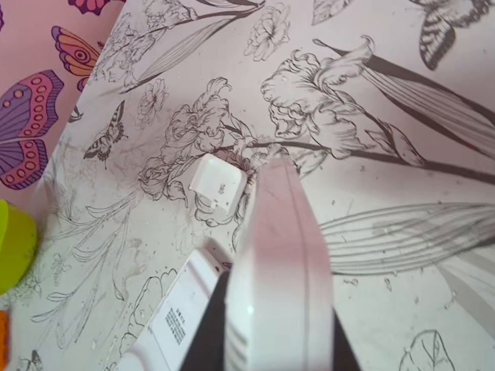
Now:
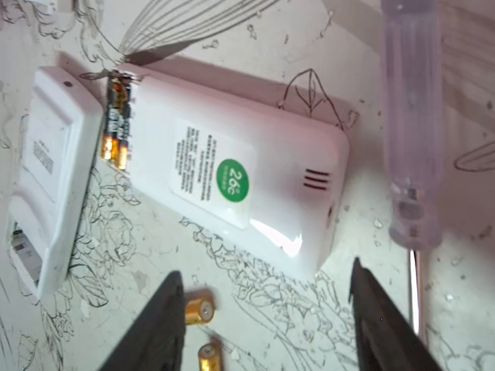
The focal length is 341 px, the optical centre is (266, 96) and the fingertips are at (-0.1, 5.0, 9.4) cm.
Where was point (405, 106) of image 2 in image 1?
out of view
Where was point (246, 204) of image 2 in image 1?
out of view
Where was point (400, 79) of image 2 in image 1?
out of view
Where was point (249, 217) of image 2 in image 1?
out of view
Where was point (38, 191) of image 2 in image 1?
[156, 356]
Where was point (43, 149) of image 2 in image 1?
[178, 318]
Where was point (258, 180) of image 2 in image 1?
out of view
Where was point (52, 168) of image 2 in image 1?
[181, 339]
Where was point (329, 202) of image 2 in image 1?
out of view
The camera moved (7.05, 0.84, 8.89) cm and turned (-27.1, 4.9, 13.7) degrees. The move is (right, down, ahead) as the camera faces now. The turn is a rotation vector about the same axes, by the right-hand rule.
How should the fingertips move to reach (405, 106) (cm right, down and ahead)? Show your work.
In image 1: out of view, so can't triangulate
Depth ≈ 10.9 cm
Right of the camera = (x - centre x) * depth / focal length = (405 - 266) * 10.9 / 341 = 4.4 cm
Down from the camera = (y - centre y) * depth / focal length = (106 - 96) * 10.9 / 341 = 0.3 cm
From the fingertips = (right, down, depth) - fingertips = (4.4, 0.3, 10.9) - (-0.1, 5.0, 9.4) = (4.5, -4.7, 1.5) cm
If I closed now, would that point be between the fingertips? no
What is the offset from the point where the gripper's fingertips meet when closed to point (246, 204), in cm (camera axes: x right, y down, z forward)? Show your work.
In image 1: out of view, so can't triangulate
Depth ≈ 12.8 cm
Right of the camera ≈ -0.8 cm
Down from the camera ≈ 3.8 cm
From the fingertips = (right, down, depth) - fingertips = (-0.8, 3.8, 12.8) - (-0.1, 5.0, 9.4) = (-0.7, -1.2, 3.4) cm
If I closed now, would that point be between the fingertips? no
